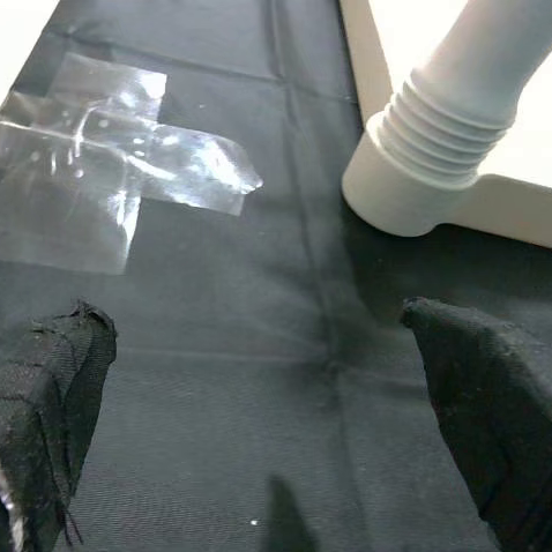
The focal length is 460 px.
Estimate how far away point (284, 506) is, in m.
0.141
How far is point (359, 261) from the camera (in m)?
0.210
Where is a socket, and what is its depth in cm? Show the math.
Location: (441, 139)
Edges: (412, 69), (507, 131)
Size in the image = sqrt((507 - 412)^2 + (131 - 69)^2) = 113 px
Actual size ≈ 4.6 cm
Depth = focal length * actual size / size in the image = 460 * 4.6 / 113 = 18.7 cm
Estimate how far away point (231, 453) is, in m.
0.148
